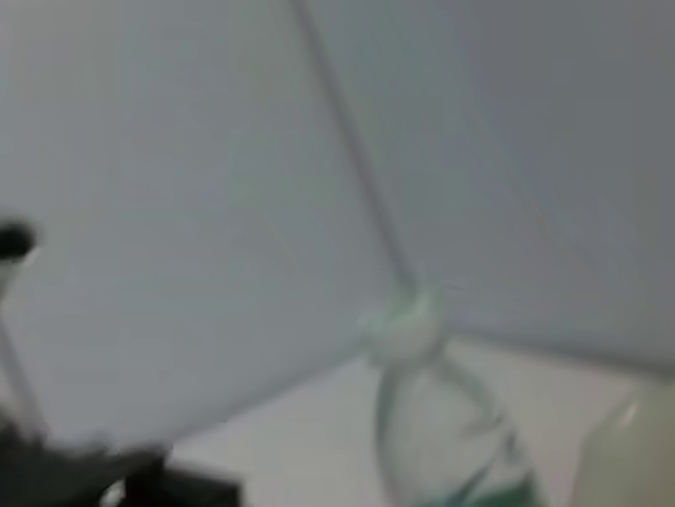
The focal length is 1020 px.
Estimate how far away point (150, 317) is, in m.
0.88
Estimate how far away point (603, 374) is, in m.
0.72
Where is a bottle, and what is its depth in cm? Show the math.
Position in the image: (457, 474)
Endpoints: (384, 478), (515, 434)
Span in pixels = √((515 - 384)² + (478 - 434)²) = 138 px
True span ≈ 5.5 cm
Depth = focal length × true span / span in pixels = 1020 × 5.5 / 138 = 40.7 cm
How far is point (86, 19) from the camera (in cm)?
85.7
